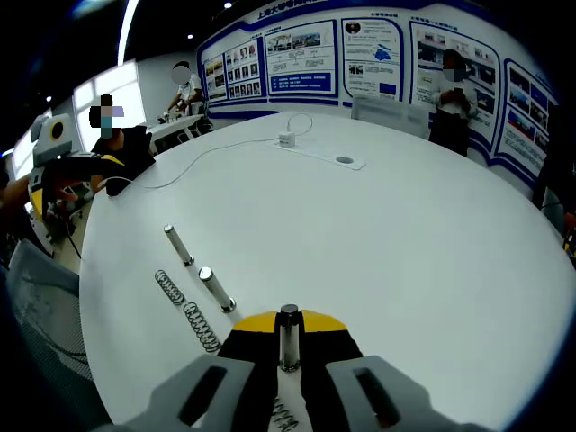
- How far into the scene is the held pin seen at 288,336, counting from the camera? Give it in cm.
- Approximately 10.8cm.
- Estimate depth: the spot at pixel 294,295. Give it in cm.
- Approximately 17.3cm.
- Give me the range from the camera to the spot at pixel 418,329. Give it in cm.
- Approximately 12.9cm.
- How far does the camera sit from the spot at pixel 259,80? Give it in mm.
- Approximately 2346mm.
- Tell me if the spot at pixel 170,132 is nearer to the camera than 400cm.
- Yes.
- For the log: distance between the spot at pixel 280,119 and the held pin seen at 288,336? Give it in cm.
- Approximately 96.5cm.
